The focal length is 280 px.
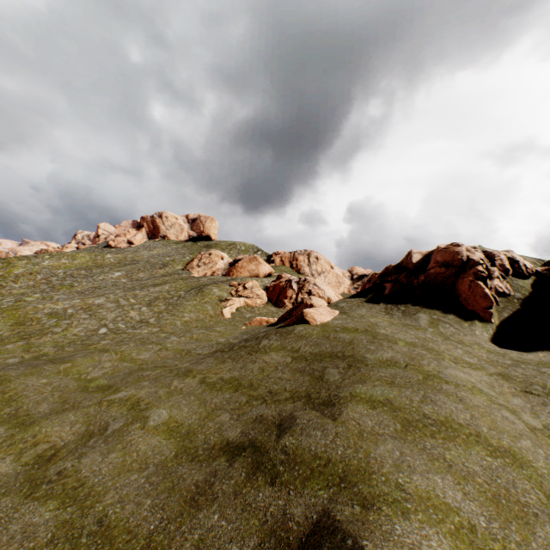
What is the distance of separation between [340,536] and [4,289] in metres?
61.7

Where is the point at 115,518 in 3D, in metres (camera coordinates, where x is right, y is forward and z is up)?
(-3.91, 6.75, -5.98)

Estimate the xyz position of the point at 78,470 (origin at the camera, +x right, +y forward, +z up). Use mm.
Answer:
(-6075, 8508, -6049)

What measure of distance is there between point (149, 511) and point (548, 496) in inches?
364

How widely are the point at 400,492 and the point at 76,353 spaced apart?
2281 centimetres

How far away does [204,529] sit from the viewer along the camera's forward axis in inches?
234

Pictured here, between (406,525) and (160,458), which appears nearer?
(406,525)

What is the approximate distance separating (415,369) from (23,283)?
6247 cm

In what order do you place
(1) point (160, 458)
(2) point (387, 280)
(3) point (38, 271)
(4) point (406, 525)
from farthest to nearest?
(3) point (38, 271)
(2) point (387, 280)
(1) point (160, 458)
(4) point (406, 525)

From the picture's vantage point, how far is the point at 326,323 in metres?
18.1

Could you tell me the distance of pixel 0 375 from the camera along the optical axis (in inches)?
599

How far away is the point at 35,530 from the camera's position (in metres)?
6.64

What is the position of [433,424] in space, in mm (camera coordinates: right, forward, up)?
(4649, 8062, -4371)

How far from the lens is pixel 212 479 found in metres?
7.36

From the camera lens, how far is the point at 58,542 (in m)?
6.25

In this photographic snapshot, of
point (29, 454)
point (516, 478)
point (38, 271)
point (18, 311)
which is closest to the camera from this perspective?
point (516, 478)

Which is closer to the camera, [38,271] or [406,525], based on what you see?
[406,525]

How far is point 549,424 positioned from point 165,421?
13420 mm

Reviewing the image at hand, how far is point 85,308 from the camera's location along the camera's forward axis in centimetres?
3253

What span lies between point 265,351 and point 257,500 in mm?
9236

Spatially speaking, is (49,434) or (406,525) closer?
(406,525)

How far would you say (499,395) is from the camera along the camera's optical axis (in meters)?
10.4

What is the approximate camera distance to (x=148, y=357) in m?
18.9
